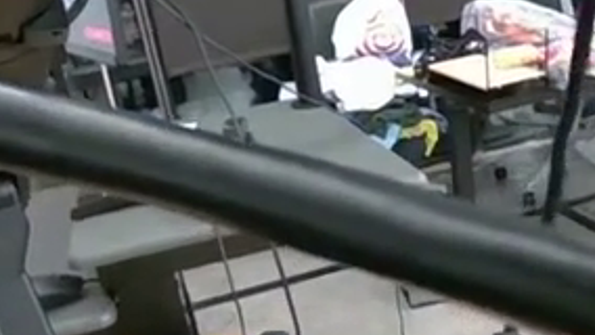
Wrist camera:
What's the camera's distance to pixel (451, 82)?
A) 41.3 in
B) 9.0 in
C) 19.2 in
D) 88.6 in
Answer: D
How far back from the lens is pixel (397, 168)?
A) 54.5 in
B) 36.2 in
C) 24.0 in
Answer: B
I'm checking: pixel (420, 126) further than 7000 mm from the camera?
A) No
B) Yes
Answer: A
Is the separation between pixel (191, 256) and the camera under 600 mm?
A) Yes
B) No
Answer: B
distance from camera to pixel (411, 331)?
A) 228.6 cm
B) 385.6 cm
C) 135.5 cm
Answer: A
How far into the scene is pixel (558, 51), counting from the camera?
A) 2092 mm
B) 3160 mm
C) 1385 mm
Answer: A
